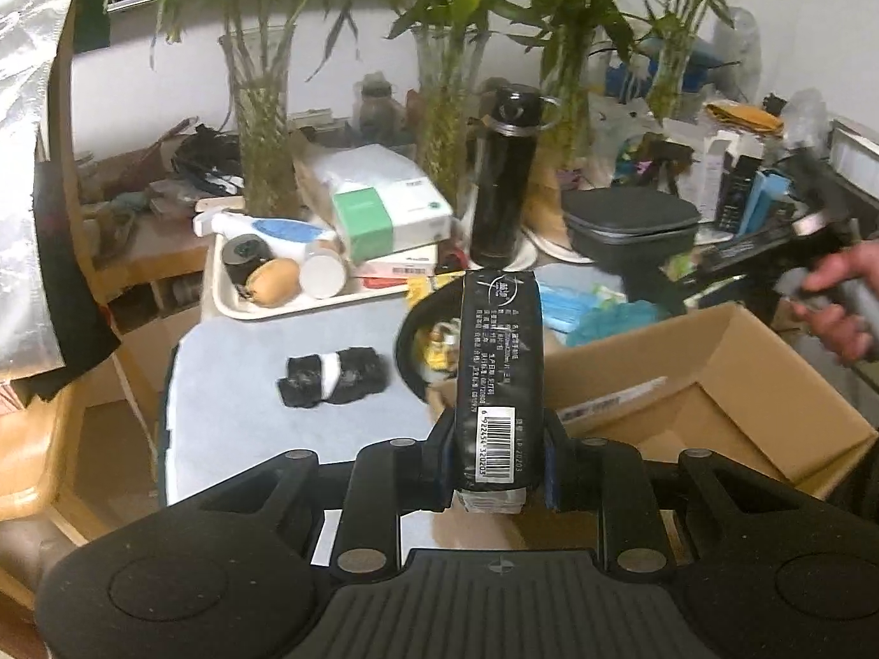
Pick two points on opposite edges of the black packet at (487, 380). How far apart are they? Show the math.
Actual span ≈ 2.3 cm
Endpoints: (457, 380), (543, 380)
Span in the image = 543 - 457 = 86 px
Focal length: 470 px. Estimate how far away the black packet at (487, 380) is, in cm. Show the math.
Depth = focal length · actual span / span in the image = 470 · 2.3 / 86 = 12.6 cm
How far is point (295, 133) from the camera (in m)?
0.623
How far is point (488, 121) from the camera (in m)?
0.523
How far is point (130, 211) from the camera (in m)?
0.743
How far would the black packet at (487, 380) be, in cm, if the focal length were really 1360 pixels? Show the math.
Depth = focal length · actual span / span in the image = 1360 · 2.3 / 86 = 36.4 cm
